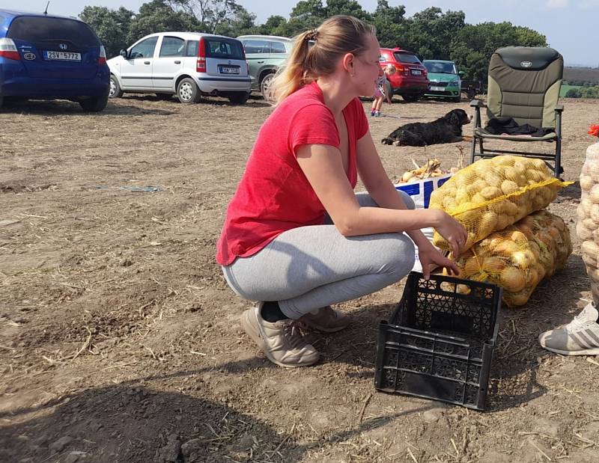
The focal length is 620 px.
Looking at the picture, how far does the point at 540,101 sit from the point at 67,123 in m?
7.12

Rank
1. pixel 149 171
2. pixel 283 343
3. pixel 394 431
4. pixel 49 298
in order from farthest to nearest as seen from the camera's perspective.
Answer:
1. pixel 149 171
2. pixel 49 298
3. pixel 283 343
4. pixel 394 431

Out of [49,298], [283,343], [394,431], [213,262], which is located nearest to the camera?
[394,431]

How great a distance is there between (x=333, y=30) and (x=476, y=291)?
144 cm

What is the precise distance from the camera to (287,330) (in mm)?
2818

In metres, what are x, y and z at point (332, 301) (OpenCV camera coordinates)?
(0.14, 0.31, 2.71)

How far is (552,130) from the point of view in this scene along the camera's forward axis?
267 inches

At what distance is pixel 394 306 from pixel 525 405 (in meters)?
1.08

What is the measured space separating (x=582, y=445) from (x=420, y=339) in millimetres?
757

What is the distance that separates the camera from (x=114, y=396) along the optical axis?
253cm

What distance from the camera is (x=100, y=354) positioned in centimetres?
288

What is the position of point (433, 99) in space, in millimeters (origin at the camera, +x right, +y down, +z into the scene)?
(4700, -4660, 21953)

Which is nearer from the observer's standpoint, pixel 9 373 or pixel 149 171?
pixel 9 373

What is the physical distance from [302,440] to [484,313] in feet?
3.84

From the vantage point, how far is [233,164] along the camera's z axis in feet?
24.5

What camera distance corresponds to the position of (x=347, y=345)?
3.05 metres

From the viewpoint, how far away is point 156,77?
1428cm

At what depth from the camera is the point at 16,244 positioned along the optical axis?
4.20 meters

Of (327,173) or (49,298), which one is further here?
(49,298)

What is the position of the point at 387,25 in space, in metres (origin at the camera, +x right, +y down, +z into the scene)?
(4.88, -11.43, 34.66)

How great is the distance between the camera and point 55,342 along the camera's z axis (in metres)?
2.96

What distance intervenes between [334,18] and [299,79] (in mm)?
302
